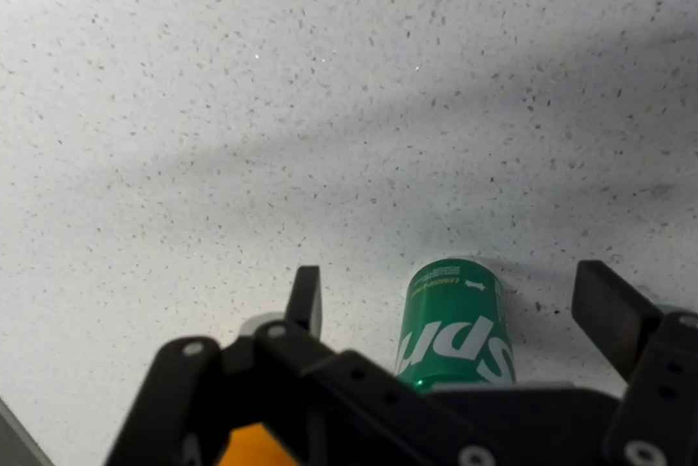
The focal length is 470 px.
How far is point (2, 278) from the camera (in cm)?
33.4
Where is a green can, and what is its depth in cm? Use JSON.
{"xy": [455, 345], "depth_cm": 19.5}
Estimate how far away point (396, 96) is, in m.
0.222
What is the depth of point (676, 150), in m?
0.211
